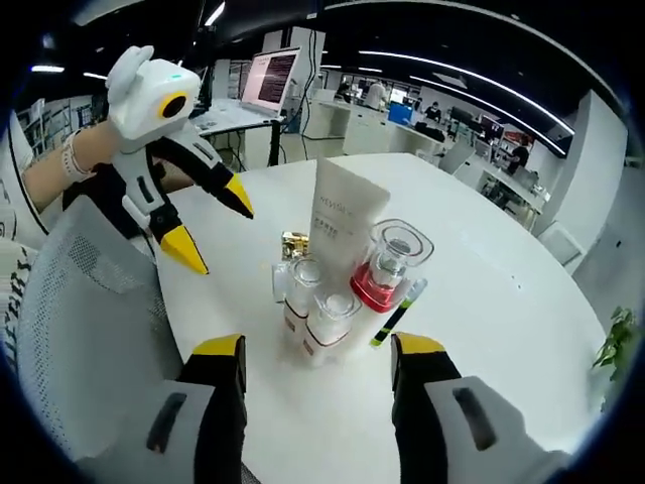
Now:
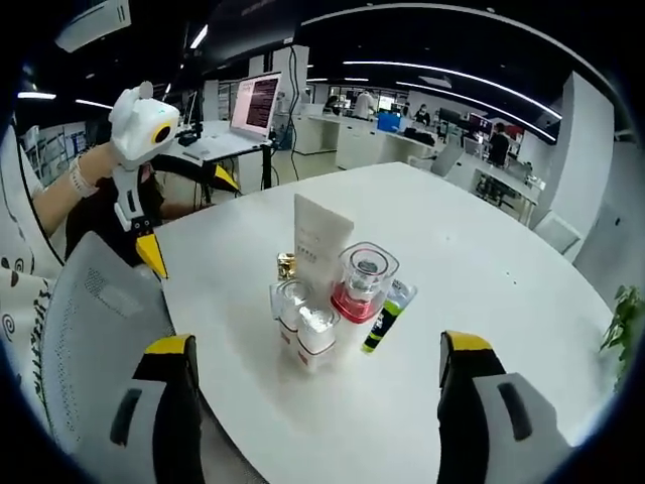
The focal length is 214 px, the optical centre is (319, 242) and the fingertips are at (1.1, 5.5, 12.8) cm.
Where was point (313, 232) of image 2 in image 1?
[338, 202]
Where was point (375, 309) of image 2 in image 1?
[398, 297]
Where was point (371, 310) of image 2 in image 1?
[393, 298]
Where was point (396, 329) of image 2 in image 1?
[404, 323]
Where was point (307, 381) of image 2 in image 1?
[309, 375]
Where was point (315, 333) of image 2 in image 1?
[330, 320]
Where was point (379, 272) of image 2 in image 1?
[412, 254]
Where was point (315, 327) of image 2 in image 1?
[332, 313]
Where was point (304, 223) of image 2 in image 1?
[328, 191]
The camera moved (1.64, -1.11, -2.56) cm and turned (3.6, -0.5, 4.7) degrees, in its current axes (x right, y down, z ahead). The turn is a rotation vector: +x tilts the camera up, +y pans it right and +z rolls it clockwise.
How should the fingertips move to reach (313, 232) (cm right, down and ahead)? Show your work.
Same point in image 1: (338, 202)
Lens distortion: small
Without the rotation = (338, 202) rotated by (-3.6, 0.5, -4.7) degrees = (337, 214)
Disparity in x = 337 − 313 = 24 px
Pixels from centre = 337 − 319 = 18 px
Depth = (focal length × move right − pixels from centre × move ahead) ÷ disparity = (214 × 1.64 − 18 × (-2.56)) ÷ 24 = (350.96 − (-46.08)) ÷ 24 = 397.04 ÷ 24 = 16.5 cm
Right of the camera = (x − centre x) × depth ÷ focal length = (313 − 319) × 16.5 ÷ 214 = -0.5 cm
Down from the camera = (y − centre y) × depth ÷ focal length = (232 − 242) × 16.5 ÷ 214 = -0.8 cm
Offset = (right, down, depth) − fingertips = (-0.5, -0.8, 16.5) − (1.1, 5.5, 12.8) = (-1.6, -6.3, 3.7) cm
Between the fingers? no
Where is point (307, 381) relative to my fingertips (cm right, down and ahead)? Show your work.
Same point in image 1: (309, 375)
Lens distortion: too large to triangulate
Estimated depth ≈ 21.4 cm
Right of the camera ≈ -1.4 cm
Down from the camera ≈ 16.5 cm
Offset = (right, down, depth) − fingertips = (-1.4, 16.5, 21.4) − (1.1, 5.5, 12.8) = (-2.5, 11.0, 8.6) cm
Between the fingers? no
